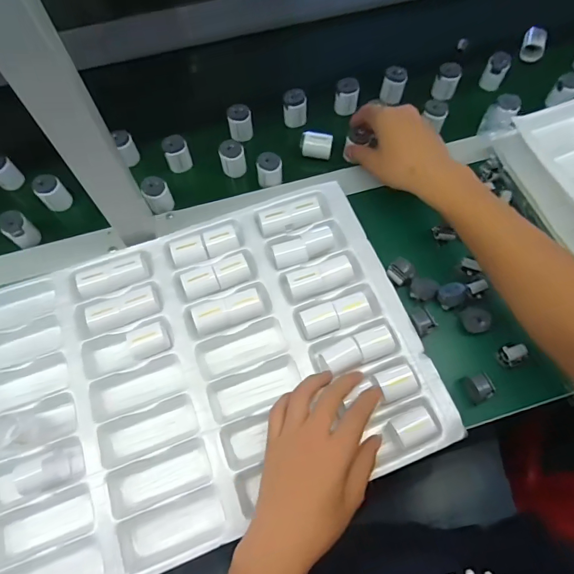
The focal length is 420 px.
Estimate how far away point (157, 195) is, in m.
0.503
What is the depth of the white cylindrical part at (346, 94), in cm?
57.3
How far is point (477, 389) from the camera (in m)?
0.411
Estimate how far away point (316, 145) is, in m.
0.537
